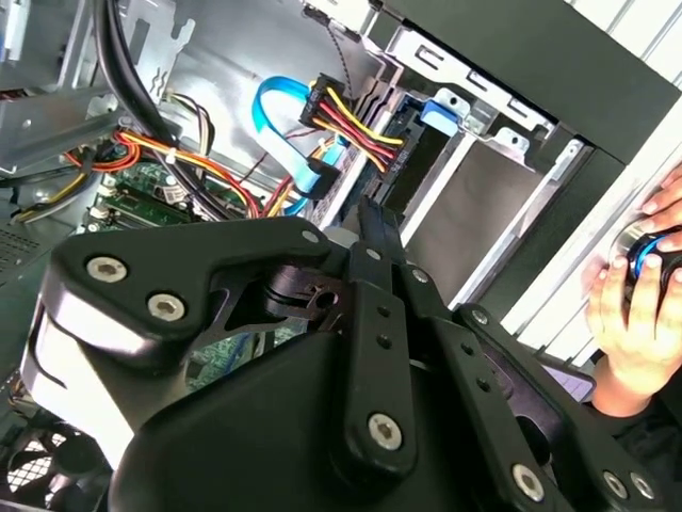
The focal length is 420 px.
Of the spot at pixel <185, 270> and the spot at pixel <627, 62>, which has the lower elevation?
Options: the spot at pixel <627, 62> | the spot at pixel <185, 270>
the spot at pixel <627, 62>
